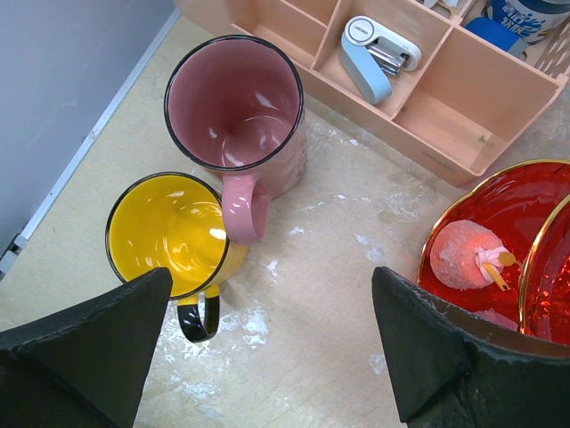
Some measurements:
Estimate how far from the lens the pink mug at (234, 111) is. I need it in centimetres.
29.2 centimetres
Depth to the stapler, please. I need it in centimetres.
28.0 centimetres
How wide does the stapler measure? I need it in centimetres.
5.7 centimetres
